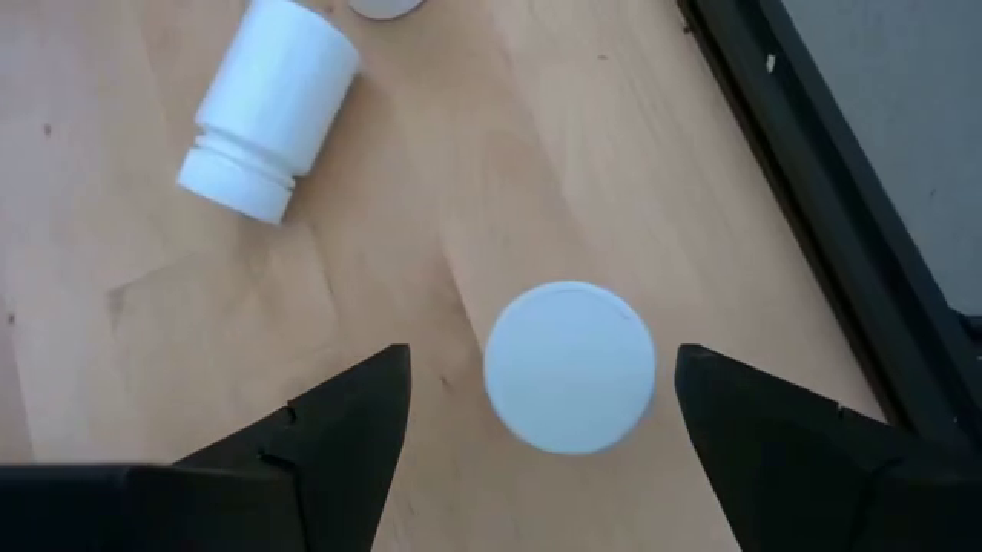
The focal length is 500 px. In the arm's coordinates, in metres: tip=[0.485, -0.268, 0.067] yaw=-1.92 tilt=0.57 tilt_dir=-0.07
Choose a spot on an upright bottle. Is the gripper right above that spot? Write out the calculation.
Upright bottle: pixel (571, 368)
Going straight down, the gripper lands at: (541, 362)
Gap right in the picture ≈ 0.007 m
Gap up in the picture ≈ -0.001 m
Picture right, in the arm's axes = (cos(yaw), sin(yaw)) = (cos(-1.92), sin(-1.92)) = (-0.342, -0.940)
Picture up, in the arm's axes = (-sin(yaw), cos(yaw)) = (0.940, -0.342)
Move = gap right × picture right + gap up × picture up = 0.007 × (-0.342, -0.940) + (-0.001) × (0.940, -0.342) = (-0.003, -0.006) m
Target = tip + move = (0.485, -0.268) + (-0.003, -0.006) = (0.482, -0.274) m
Distance to move = √((-0.003)² + (-0.006)²) = 0.007 m
Lined up (within 0.02 m)? 0.007 < 0.02, so yes
